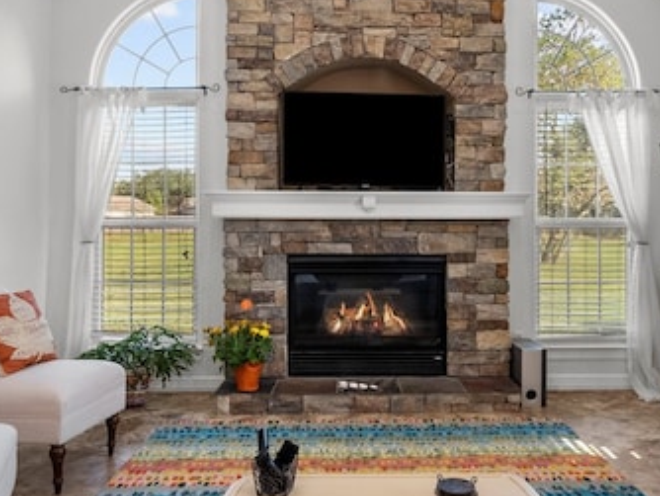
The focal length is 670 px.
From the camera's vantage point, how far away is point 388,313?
15.9 feet

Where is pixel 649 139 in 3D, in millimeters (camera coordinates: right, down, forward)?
(2382, -810, 4817)

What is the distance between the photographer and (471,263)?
4.79 m

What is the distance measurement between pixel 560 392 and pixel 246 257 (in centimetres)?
250

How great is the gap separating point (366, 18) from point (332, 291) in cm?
198

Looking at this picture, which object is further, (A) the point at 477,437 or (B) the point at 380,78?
(B) the point at 380,78

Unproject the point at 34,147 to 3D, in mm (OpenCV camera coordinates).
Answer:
(-2055, -710, 4778)

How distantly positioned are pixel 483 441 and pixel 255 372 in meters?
1.57

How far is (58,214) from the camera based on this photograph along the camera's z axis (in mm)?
4984

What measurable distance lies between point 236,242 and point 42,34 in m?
2.02

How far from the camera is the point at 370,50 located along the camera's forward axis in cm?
475

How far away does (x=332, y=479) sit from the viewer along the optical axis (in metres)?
2.36

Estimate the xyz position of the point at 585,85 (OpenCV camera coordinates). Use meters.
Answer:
(1.96, -1.24, 4.96)

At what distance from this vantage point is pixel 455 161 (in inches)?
188

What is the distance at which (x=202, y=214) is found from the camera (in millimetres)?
4955

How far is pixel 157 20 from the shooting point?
5027 millimetres

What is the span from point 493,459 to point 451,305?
57.8 inches

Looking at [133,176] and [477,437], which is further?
[133,176]

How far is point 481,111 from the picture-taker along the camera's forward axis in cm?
478

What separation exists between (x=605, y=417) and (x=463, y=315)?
1153 millimetres
